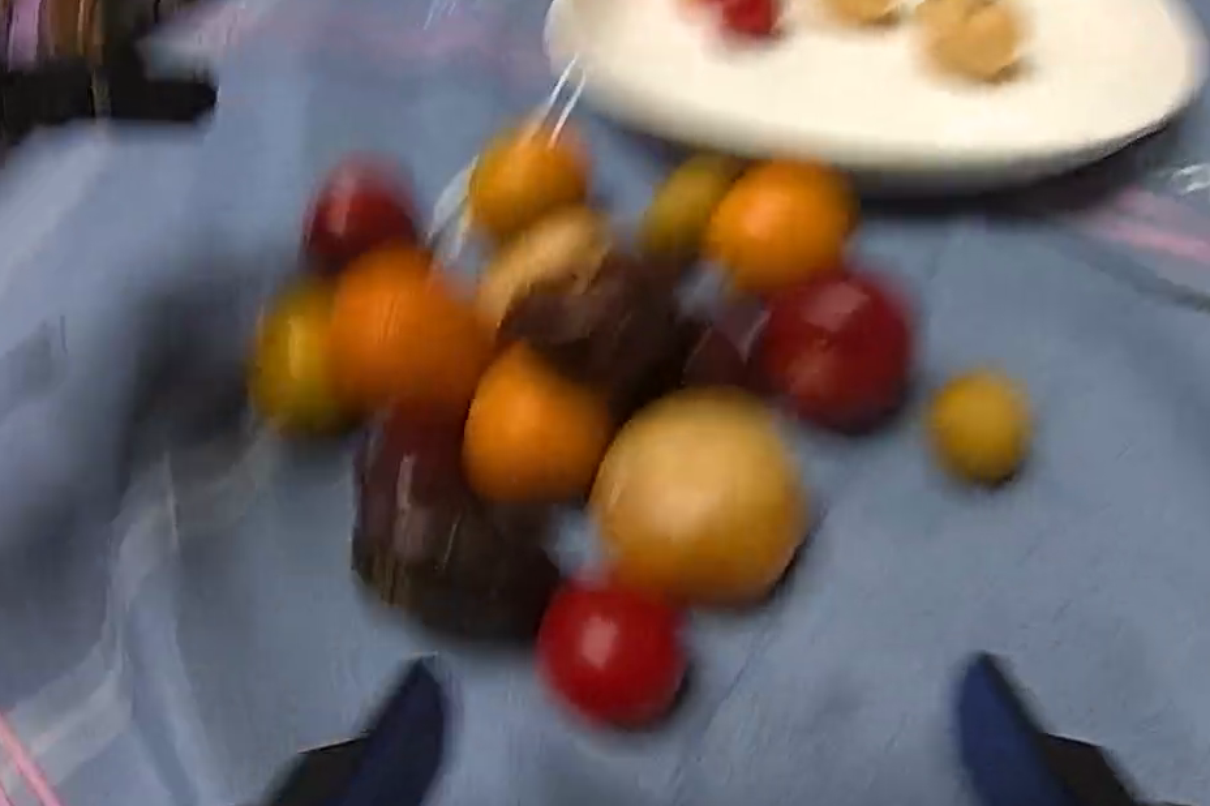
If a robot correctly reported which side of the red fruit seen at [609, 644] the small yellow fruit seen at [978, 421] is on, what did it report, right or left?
right

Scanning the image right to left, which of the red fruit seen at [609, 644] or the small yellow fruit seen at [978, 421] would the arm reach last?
the red fruit

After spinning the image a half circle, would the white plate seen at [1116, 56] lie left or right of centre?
left

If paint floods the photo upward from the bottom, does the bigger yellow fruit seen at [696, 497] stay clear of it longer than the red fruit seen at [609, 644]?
yes

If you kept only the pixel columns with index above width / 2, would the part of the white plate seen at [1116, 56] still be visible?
yes

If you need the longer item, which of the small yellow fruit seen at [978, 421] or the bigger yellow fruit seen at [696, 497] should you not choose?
the small yellow fruit

